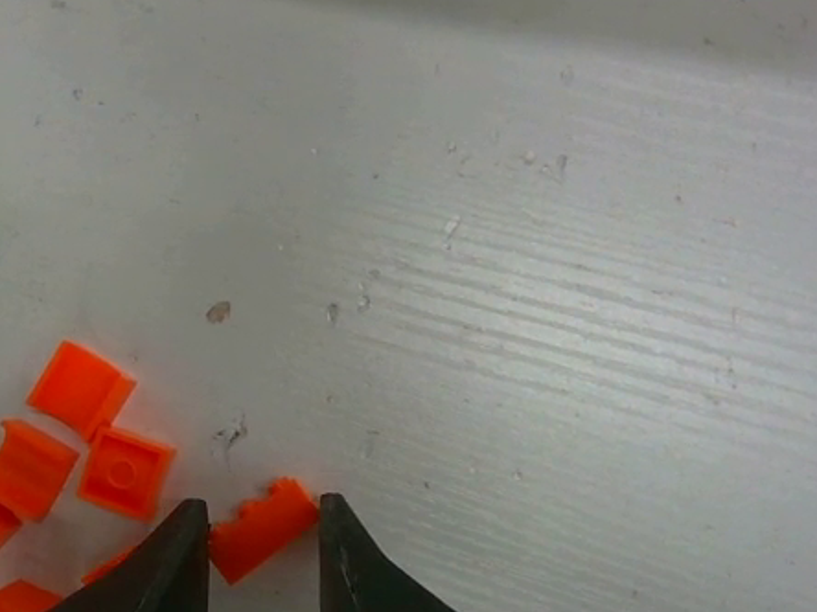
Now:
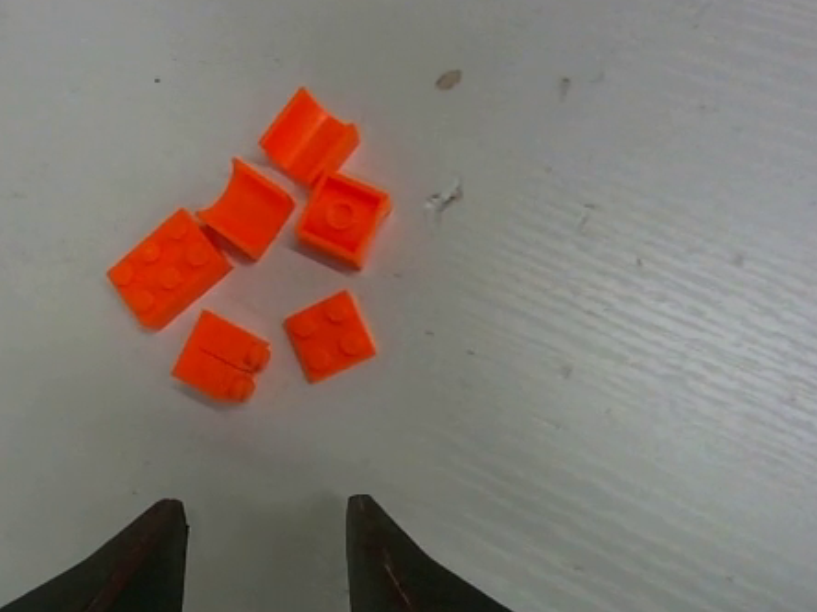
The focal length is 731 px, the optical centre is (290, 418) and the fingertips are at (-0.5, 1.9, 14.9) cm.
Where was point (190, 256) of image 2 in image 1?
out of view
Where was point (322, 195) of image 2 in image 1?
[102, 450]
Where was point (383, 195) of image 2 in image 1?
[163, 449]
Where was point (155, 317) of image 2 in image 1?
out of view
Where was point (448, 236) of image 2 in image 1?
[238, 470]
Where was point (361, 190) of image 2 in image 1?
[140, 446]
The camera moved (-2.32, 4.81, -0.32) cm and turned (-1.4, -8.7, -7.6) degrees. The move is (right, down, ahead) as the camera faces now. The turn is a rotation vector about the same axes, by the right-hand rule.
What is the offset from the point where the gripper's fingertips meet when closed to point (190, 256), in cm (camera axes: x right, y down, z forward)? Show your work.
Same point in image 1: out of view, so can't triangulate
Estimated depth ≈ 16.0 cm
Right of the camera = (x - centre x) · depth / focal length = (190 - 290) · 16.0 / 731 = -2.2 cm
Down from the camera = (y - centre y) · depth / focal length = (256 - 418) · 16.0 / 731 = -3.5 cm
From the fingertips = (right, down, depth) - fingertips = (-2.2, -3.5, 16.0) - (-0.5, 1.9, 14.9) = (-1.7, -5.4, 1.1) cm
Between the fingers? no
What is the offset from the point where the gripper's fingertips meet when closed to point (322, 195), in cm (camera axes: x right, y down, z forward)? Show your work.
Same point in image 1: (102, 450)
Lens distortion: small
With the camera's turn undone = (102, 450) rotated by (1.4, 8.7, 7.6) degrees = (215, 414)
Shift in y = 414 - 195 = 219 px
Pixels from centre = 414 - 418 = -4 px
Depth = (focal length · move down - pixels from centre · move ahead) / shift = (731 · 4.81 - (-4) · (-0.32)) / 219 = (3516.11 - 1.28) / 219 = 3514.83 / 219 = 16.0 cm
Right of the camera = (x - centre x) · depth / focal length = (322 - 290) · 16.0 / 731 = 0.7 cm
Down from the camera = (y - centre y) · depth / focal length = (195 - 418) · 16.0 / 731 = -4.9 cm
From the fingertips = (right, down, depth) - fingertips = (0.7, -4.9, 16.0) - (-0.5, 1.9, 14.9) = (1.2, -6.8, 1.1) cm
Between the fingers? no
